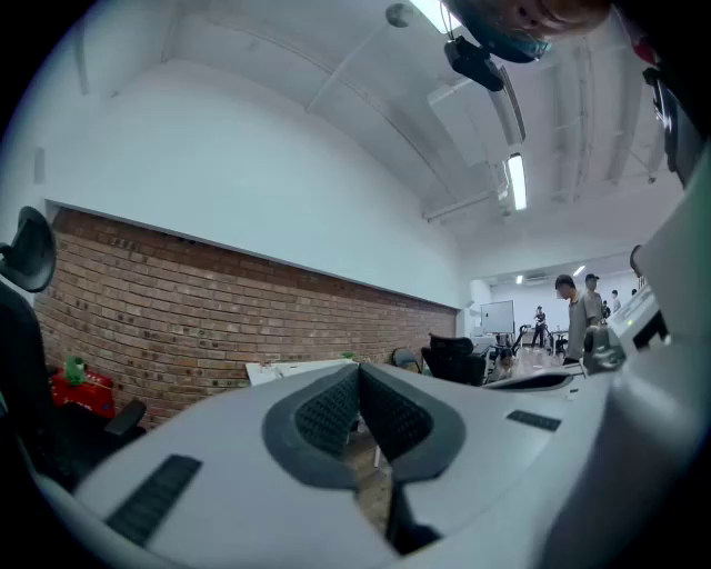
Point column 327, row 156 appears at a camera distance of 1.344 m.
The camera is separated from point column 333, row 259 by 1.259 m.
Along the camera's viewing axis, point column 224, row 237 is 0.783 m out.
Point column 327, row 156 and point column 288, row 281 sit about 1.219 m from each other.
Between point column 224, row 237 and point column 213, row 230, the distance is 0.074 m.
